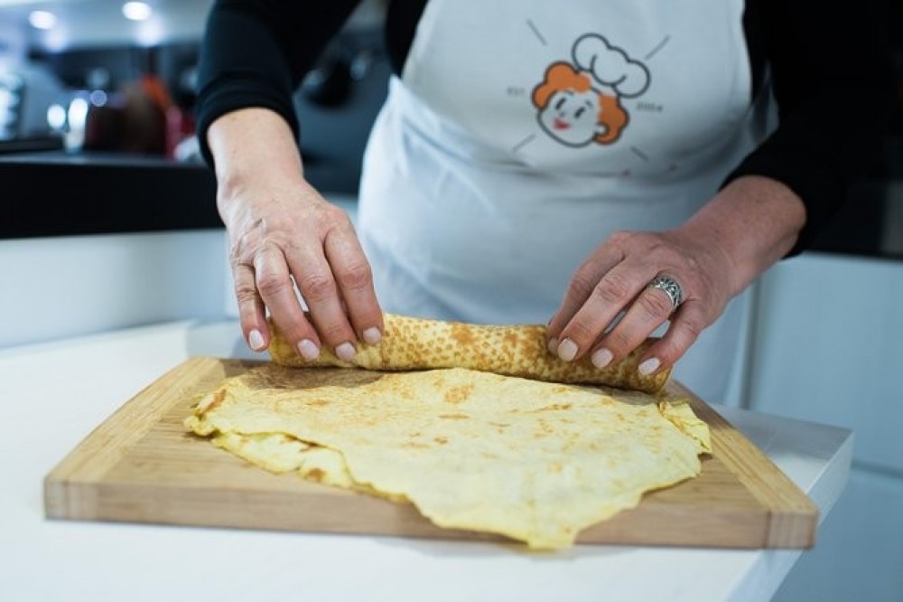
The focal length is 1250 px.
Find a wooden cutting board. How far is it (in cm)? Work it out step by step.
Position in the image: (261, 498)
Opposite edges: (60, 465), (814, 514)
Span in the image = √((814 − 60)² + (514 − 465)²) = 756 px
Real span ≈ 37.5 cm
Depth = focal length × real span ÷ span in the image = 1250 × 37.5 ÷ 756 = 62.0 cm
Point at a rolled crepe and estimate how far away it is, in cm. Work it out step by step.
Position in the image: (475, 354)
Opposite edges: (272, 338), (670, 371)
Span in the image = √((670 − 272)² + (371 − 338)²) = 399 px
Real span ≈ 25.6 cm
Depth = focal length × real span ÷ span in the image = 1250 × 25.6 ÷ 399 = 80.2 cm
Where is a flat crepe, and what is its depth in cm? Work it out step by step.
Position in the image: (460, 443)
Opposite edges: (190, 418), (699, 468)
Span in the image = √((699 − 190)² + (468 − 418)²) = 511 px
Real span ≈ 27.4 cm
Depth = focal length × real span ÷ span in the image = 1250 × 27.4 ÷ 511 = 67.0 cm
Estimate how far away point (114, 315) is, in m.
1.005
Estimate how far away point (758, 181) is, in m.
0.837
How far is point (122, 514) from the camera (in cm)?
61.7
